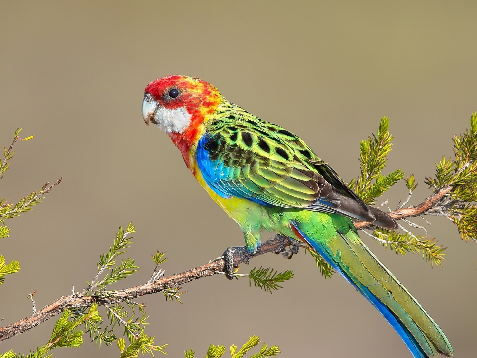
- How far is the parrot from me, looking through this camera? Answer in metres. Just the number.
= 0.433
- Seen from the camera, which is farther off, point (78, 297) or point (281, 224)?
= point (281, 224)
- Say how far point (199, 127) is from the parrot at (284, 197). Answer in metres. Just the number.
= 0.102
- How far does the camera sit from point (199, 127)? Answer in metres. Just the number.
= 0.495
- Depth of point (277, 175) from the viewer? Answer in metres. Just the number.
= 0.443
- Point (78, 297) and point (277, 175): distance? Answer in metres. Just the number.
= 0.169
